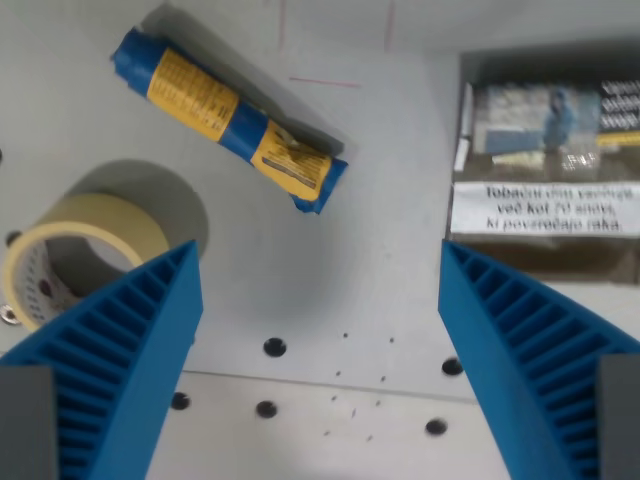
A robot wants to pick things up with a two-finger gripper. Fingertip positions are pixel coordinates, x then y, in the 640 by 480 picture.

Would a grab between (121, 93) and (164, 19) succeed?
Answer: No

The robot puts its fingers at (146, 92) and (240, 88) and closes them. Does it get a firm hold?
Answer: No

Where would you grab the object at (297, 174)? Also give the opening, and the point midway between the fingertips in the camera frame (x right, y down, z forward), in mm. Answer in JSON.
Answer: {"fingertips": [[214, 151], [257, 81]], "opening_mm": 53, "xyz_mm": [-55, -81, 381]}

